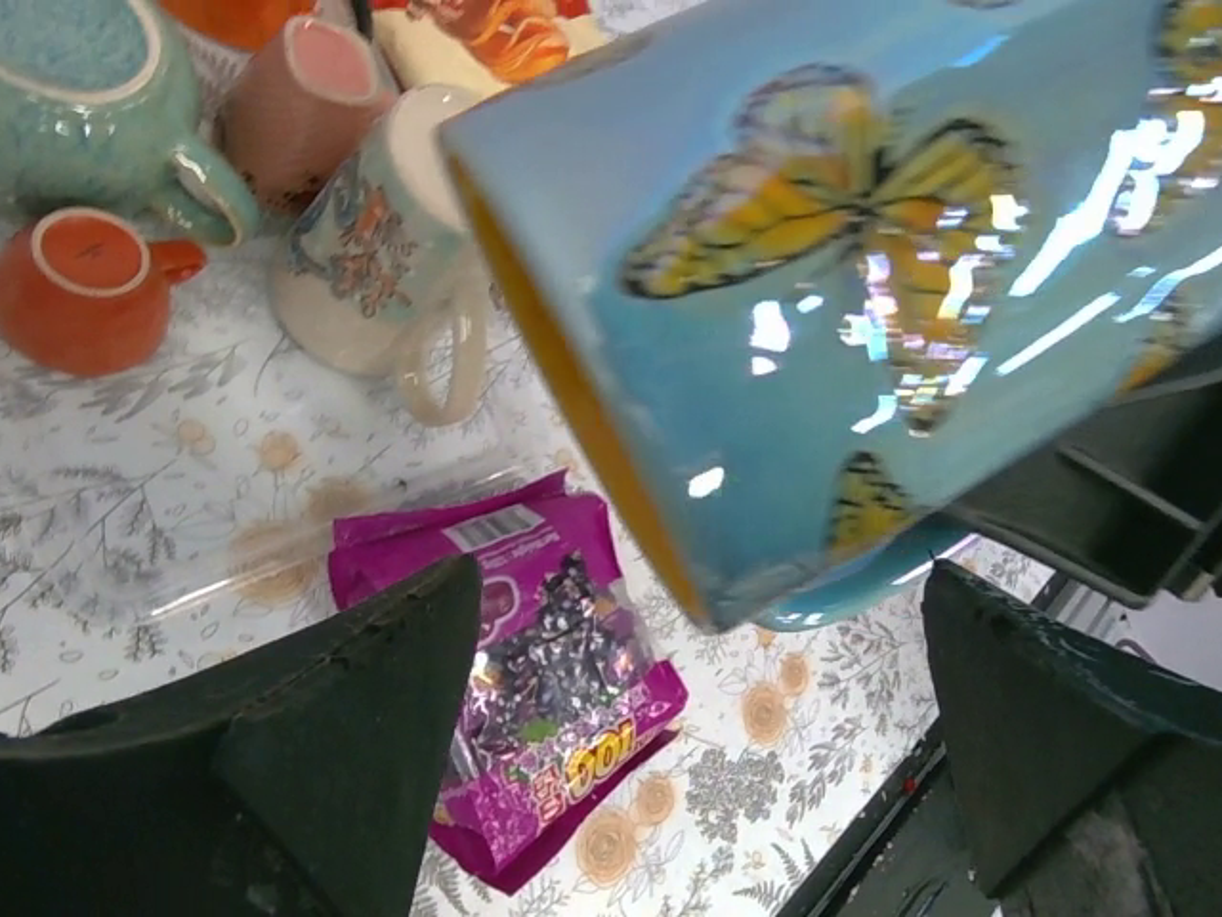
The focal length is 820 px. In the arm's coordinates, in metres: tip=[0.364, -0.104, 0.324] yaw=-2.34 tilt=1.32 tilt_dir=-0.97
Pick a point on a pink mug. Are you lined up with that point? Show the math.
Pink mug: at (312, 94)
Spot straight below the gripper: (694, 570)
Gap right in the image ≈ -0.052 m
Gap up in the image ≈ 0.256 m
Image right, in the arm's axes = (cos(yaw), sin(yaw)) = (cos(-2.34), sin(-2.34)) = (-0.696, -0.718)
Image up, in the arm's axes = (-sin(yaw), cos(yaw)) = (0.718, -0.696)
Move = gap right · image right + gap up · image up = -0.052 · (-0.696, -0.718) + 0.256 · (0.718, -0.696) = (0.220, -0.141) m
New position = tip + move = (0.364, -0.104) + (0.220, -0.141) = (0.584, -0.245) m
Length of the move = √(0.220² + (-0.141)²) = 0.261 m
Lined up (within 0.02 m)? 0.261 ≥ 0.02, so no
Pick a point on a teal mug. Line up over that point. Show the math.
Teal mug: at (46, 96)
Spot straight below the gripper: (694, 570)
Gap right in the image ≈ -0.136 m
Gap up in the image ≈ 0.200 m
Image right, in the arm's axes = (cos(yaw), sin(yaw)) = (cos(-2.34), sin(-2.34)) = (-0.696, -0.718)
Image up, in the arm's axes = (-sin(yaw), cos(yaw)) = (0.718, -0.696)
Move = gap right · image right + gap up · image up = -0.136 · (-0.696, -0.718) + 0.200 · (0.718, -0.696) = (0.238, -0.042) m
New position = tip + move = (0.364, -0.104) + (0.238, -0.042) = (0.602, -0.146) m
Length of the move = √(0.238² + (-0.042)²) = 0.242 m
Lined up before the move (within 0.02 m)? 0.242 ≥ 0.02, so no
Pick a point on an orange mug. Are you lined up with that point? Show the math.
Orange mug: at (81, 277)
Spot straight below the gripper: (694, 570)
Gap right in the image ≈ -0.111 m
Gap up in the image ≈ 0.148 m
Image right, in the arm's axes = (cos(yaw), sin(yaw)) = (cos(-2.34), sin(-2.34)) = (-0.696, -0.718)
Image up, in the arm's axes = (-sin(yaw), cos(yaw)) = (0.718, -0.696)
Move = gap right · image right + gap up · image up = -0.111 · (-0.696, -0.718) + 0.148 · (0.718, -0.696) = (0.184, -0.023) m
New position = tip + move = (0.364, -0.104) + (0.184, -0.023) = (0.548, -0.127) m
Length of the move = √(0.184² + (-0.023)²) = 0.185 m
Lined up (within 0.02 m)? 0.185 ≥ 0.02, so no
